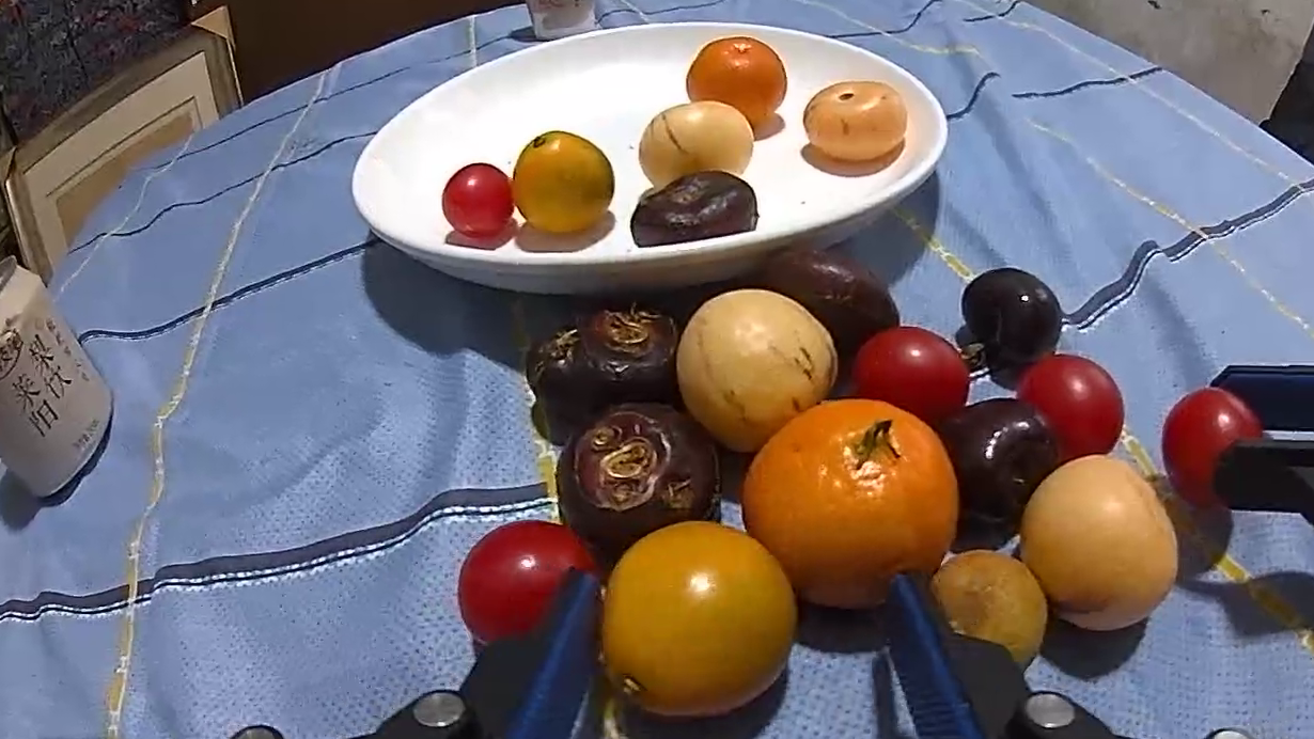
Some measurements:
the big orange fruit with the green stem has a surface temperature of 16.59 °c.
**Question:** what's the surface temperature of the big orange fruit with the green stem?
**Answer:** 16.59 °c

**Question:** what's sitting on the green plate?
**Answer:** the plate is actually white, and it has several fruits of different colours on it.

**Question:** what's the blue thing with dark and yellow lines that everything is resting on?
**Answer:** a tablecloth

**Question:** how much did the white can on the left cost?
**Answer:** i can't tell the can's price from the photo.

